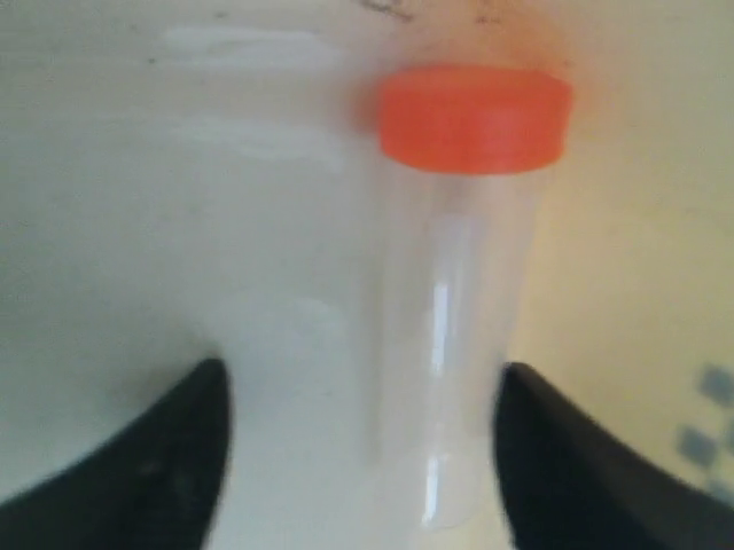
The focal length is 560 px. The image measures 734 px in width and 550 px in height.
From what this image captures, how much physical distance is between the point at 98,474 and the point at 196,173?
47mm

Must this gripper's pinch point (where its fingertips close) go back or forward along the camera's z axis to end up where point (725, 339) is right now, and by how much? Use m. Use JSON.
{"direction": "forward", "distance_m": 0.046}

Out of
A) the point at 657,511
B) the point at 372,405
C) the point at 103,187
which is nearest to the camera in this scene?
the point at 657,511

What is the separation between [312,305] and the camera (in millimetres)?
113

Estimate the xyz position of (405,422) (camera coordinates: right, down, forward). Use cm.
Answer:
(0.9, 4.0, 13.3)

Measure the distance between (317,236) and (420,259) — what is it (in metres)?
0.023

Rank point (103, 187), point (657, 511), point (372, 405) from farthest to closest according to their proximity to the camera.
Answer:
point (372, 405)
point (103, 187)
point (657, 511)

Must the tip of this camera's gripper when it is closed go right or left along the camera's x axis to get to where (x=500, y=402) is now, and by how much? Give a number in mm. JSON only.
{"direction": "right", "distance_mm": 27}

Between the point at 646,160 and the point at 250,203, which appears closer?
the point at 250,203

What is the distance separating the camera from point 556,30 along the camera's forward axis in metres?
0.110

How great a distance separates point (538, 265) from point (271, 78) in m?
0.074

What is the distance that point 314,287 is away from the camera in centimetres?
11.2

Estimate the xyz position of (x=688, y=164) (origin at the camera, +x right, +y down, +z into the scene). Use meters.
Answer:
(0.077, -0.021, 0.137)

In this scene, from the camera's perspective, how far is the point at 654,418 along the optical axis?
0.169 metres

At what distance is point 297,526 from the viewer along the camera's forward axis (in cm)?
13.5

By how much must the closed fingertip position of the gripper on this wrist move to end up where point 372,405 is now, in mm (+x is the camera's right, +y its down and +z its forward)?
(2, 3, 8)

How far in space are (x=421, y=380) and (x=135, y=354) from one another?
0.202 ft

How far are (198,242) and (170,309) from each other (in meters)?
0.014

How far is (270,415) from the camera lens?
0.392 feet

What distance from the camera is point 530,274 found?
0.431ft

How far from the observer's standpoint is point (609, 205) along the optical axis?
5.23 inches

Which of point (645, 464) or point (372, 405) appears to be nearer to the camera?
point (645, 464)

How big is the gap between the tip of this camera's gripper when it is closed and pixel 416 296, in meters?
0.025

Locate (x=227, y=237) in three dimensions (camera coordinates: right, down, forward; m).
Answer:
(-0.025, -0.002, 0.101)

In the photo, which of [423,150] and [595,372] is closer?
[423,150]

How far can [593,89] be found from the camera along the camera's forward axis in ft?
0.389

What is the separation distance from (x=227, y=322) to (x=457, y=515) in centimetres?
8.9
